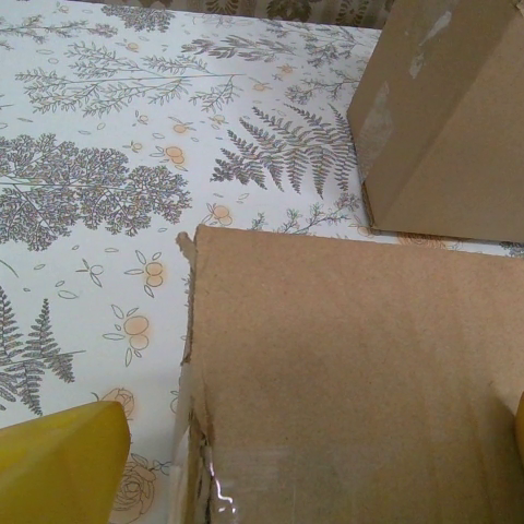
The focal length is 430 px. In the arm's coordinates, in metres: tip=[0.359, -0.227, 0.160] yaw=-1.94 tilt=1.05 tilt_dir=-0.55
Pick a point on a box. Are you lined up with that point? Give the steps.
Box: at (503, 114)
Going straight down, the gripper lands at: (317, 418)
Offset right in the picture ≈ 0.117 m
Offset up in the picture ≈ 0.172 m
Picture right, in the arm's axes = (cos(yaw), sin(yaw)) = (cos(-1.94), sin(-1.94)) = (-0.361, -0.933)
Picture up, in the arm's axes = (-sin(yaw), cos(yaw)) = (0.933, -0.361)
Move = offset right × picture right + offset up × picture up = 0.117 × (-0.361, -0.933) + 0.172 × (0.933, -0.361) = (0.118, -0.171) m
Goal = tip + move = (0.359, -0.227) + (0.118, -0.171) = (0.477, -0.398) m
Length of the move = √(0.118² + (-0.171)²) = 0.208 m
Lined up (within 0.02 m)? 0.208 ≥ 0.02, so no
